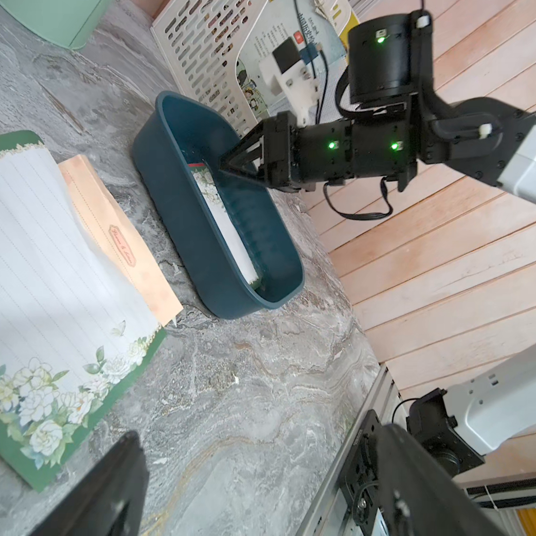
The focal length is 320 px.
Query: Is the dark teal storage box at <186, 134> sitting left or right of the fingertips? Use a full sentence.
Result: In this image, the dark teal storage box at <186, 134> sits on the gripper's left.
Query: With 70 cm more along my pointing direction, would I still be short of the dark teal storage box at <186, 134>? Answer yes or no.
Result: no
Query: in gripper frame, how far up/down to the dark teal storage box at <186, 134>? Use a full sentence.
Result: The up/down offset of the dark teal storage box at <186, 134> from the tool axis, in the gripper's own frame, is 3.7 cm up.
